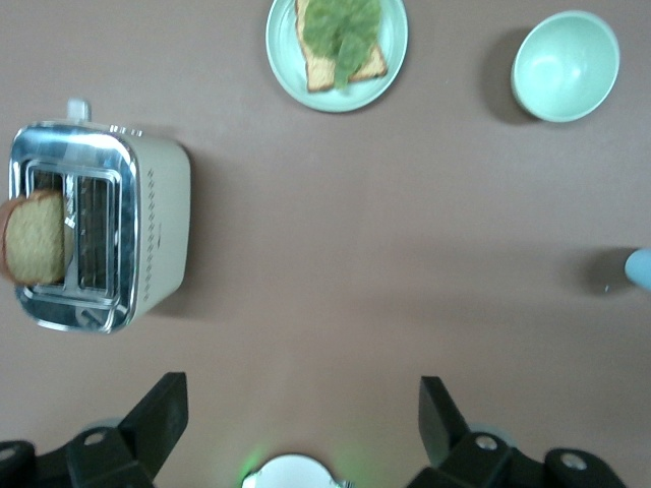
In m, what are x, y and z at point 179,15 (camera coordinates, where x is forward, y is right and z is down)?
(0.573, -0.219, -0.342)

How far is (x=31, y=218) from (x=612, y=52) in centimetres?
74.4

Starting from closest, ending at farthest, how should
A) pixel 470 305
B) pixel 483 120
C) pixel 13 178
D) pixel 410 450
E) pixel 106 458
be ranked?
pixel 106 458 < pixel 13 178 < pixel 483 120 < pixel 470 305 < pixel 410 450

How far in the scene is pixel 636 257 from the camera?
0.599 meters

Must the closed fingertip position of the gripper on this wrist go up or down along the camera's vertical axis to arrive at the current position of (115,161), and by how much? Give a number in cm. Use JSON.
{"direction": "up", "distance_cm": 16.1}

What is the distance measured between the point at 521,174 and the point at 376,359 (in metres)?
0.375

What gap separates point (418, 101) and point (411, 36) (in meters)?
0.091

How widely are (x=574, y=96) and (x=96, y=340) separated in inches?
33.51

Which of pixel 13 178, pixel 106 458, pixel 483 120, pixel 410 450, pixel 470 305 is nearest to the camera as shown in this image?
pixel 106 458

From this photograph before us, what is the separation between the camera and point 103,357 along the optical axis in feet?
2.251

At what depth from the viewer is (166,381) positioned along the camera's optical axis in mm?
140

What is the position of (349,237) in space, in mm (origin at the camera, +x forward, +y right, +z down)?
(628, 33, -17)

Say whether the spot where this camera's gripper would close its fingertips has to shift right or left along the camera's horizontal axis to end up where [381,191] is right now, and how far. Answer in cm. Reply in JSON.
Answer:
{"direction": "right", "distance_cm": 9.3}

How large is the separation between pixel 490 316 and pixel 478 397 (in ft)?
0.480

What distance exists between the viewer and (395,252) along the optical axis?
629mm

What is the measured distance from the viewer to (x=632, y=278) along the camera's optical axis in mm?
607

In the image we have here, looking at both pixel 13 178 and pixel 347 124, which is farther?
pixel 347 124

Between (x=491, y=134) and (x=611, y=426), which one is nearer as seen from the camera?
(x=491, y=134)

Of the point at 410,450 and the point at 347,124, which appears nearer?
the point at 347,124

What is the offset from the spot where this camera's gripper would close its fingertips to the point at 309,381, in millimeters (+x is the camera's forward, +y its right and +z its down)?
(516, -22, 168)

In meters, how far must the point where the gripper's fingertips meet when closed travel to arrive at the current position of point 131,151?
0.394

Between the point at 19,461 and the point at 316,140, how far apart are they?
0.553 m

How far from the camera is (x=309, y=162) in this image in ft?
1.994

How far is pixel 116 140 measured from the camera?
1.441 feet

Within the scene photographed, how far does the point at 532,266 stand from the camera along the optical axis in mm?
625

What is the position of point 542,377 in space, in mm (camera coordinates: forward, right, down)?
(662, 362, 219)

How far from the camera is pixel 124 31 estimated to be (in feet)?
1.904
